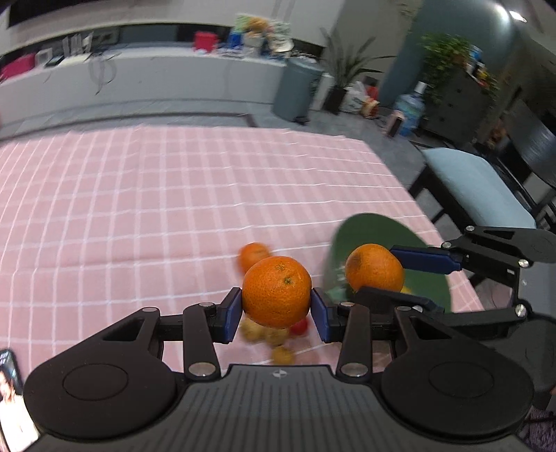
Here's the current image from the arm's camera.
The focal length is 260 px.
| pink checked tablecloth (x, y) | column 138, row 208 |
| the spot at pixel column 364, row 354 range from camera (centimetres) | 7 |
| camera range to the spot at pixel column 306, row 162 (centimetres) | 53 |
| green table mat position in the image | can't see any green table mat |
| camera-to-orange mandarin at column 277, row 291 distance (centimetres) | 14 |
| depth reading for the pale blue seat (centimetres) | 56 |
